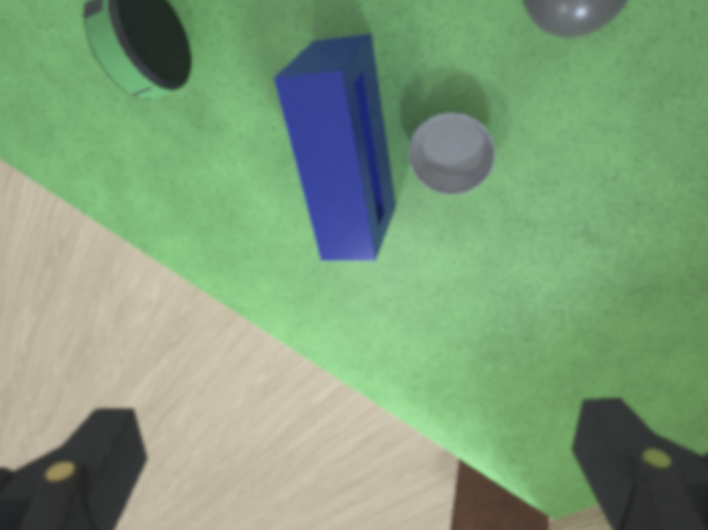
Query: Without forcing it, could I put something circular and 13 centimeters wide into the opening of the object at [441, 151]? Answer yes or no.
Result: no
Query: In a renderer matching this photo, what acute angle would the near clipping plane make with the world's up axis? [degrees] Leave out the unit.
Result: 51
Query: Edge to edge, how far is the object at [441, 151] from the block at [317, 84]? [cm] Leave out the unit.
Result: 2
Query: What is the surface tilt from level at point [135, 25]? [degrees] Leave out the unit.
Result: 90
